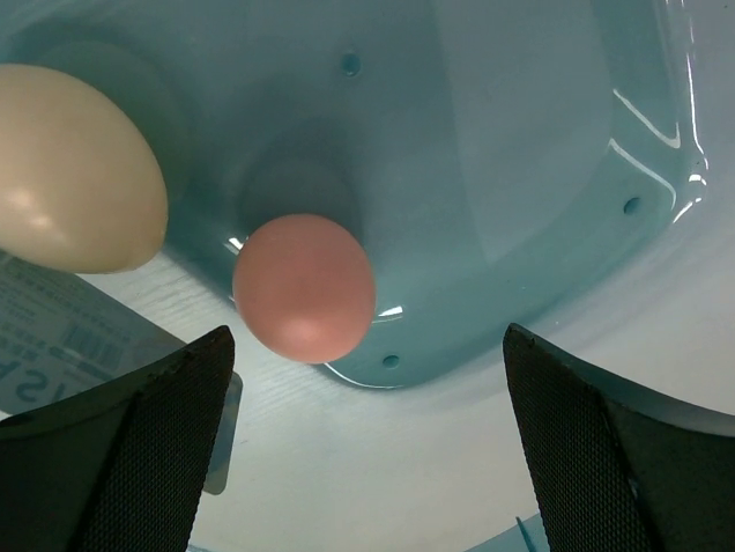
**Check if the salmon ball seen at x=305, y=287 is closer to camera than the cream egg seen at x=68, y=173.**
No

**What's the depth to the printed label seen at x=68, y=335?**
13.2 cm

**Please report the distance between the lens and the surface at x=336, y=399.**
22.9 cm

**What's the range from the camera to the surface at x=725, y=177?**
18.1 cm

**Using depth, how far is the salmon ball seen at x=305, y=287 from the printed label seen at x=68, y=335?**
7.1 cm

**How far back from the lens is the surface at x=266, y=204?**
16.6 cm

